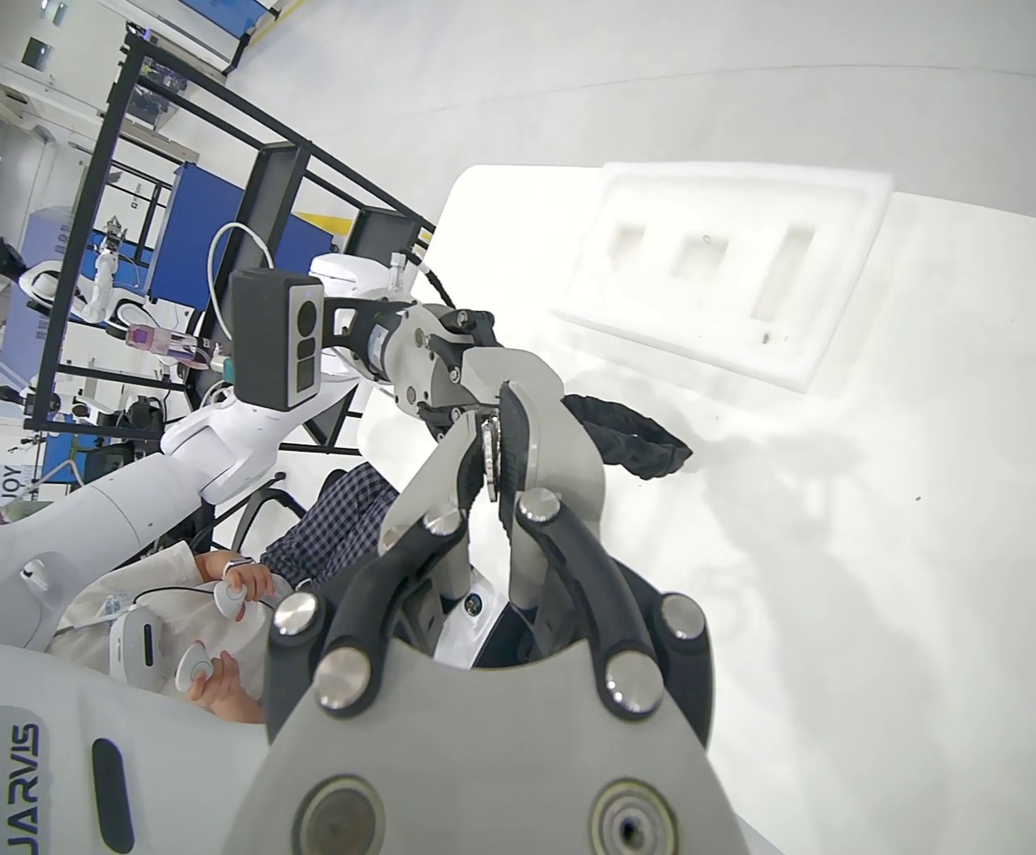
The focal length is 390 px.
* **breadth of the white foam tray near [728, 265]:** 0.210m
